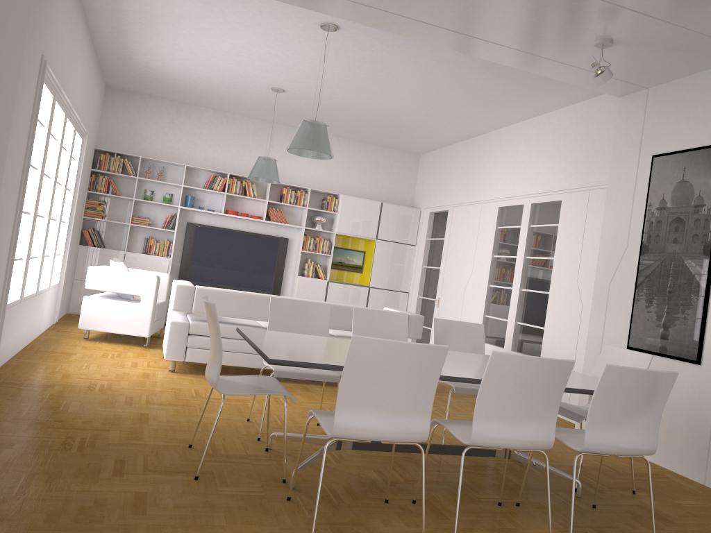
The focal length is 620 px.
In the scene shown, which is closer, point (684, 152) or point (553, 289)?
point (684, 152)

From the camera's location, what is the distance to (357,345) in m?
2.69

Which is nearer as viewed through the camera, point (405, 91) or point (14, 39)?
point (14, 39)

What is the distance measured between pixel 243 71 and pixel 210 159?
2607 millimetres

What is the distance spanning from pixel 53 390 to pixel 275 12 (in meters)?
3.79

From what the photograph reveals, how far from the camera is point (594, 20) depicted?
4598 mm

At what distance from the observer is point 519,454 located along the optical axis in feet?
13.3

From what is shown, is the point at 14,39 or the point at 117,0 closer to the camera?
the point at 14,39

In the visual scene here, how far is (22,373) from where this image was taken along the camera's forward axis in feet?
16.4

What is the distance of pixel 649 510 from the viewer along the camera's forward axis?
3836 mm

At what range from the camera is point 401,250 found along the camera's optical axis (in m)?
10.7

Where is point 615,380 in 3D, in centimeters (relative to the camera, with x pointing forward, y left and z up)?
(313, -132, -65)

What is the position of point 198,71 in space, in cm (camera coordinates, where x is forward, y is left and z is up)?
(800, 203, 237)

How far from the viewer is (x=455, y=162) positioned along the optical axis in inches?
386

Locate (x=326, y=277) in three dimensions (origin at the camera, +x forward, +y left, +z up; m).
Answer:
(10.37, 0.49, -0.41)

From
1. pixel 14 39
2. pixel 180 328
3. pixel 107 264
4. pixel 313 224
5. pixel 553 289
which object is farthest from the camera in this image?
pixel 313 224

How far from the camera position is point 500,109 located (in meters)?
7.72

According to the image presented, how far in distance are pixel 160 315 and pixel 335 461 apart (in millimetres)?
4280

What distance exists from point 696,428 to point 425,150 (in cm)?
693

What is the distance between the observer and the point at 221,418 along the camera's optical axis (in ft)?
14.8

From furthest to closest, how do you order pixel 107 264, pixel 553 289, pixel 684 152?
pixel 107 264 > pixel 553 289 > pixel 684 152

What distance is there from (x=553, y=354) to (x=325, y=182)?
5.25 meters

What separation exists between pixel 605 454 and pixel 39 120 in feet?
16.6
